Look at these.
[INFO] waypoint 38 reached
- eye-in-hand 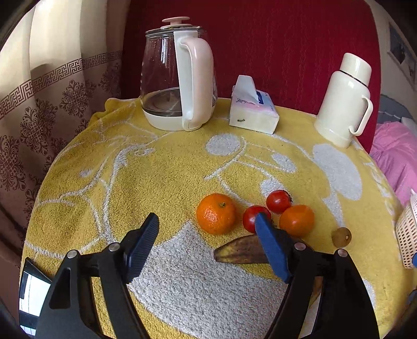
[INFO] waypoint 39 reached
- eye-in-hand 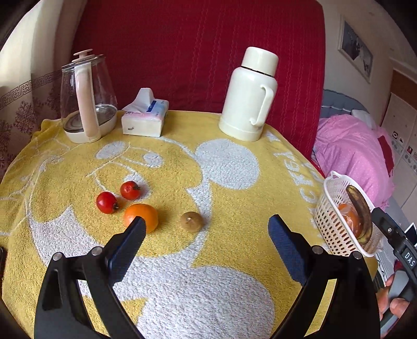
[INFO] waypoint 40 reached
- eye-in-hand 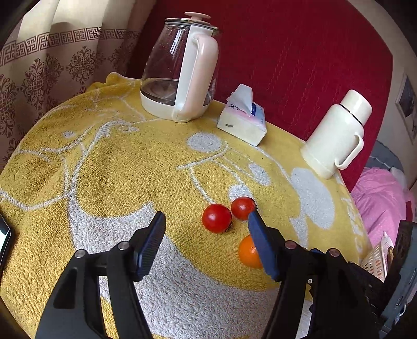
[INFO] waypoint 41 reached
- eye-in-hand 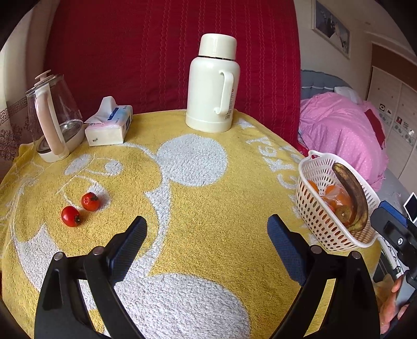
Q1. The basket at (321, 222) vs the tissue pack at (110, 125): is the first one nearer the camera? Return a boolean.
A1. True

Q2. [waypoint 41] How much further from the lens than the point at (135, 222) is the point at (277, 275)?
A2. That's about 4.8 cm.

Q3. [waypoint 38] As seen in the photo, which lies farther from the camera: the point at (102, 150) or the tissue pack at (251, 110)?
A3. The tissue pack at (251, 110) is deeper.

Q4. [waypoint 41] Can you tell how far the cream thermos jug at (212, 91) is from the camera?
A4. Approximately 32.2 cm.

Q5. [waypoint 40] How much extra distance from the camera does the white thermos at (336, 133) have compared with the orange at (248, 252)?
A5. Something like 15.1 cm.

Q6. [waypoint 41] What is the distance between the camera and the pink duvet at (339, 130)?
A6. About 79.8 cm from the camera.

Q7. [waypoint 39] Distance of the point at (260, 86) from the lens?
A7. Looks like 31.5 cm.

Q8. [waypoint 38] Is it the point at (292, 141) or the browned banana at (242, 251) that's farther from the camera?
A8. The point at (292, 141) is deeper.

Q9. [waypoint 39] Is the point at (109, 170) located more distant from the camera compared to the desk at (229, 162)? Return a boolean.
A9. False

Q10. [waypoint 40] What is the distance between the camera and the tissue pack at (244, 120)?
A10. I'd say 28.3 cm.

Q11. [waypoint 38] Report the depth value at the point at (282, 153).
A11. Approximately 24.2 cm.

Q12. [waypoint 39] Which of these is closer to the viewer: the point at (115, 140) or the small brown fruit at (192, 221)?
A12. I'd say the small brown fruit at (192, 221).

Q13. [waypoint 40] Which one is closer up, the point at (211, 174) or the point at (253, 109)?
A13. The point at (211, 174) sits closer.

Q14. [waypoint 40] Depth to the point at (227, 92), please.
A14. Looks like 73.3 cm.

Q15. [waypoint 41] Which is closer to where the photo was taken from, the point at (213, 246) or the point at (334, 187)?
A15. Should be the point at (213, 246).

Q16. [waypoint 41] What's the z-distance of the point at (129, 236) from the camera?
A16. Around 8.2 cm.

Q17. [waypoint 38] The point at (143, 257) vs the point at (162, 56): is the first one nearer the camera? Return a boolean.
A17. True

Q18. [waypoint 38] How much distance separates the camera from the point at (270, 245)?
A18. I'd estimate 8.1 cm.

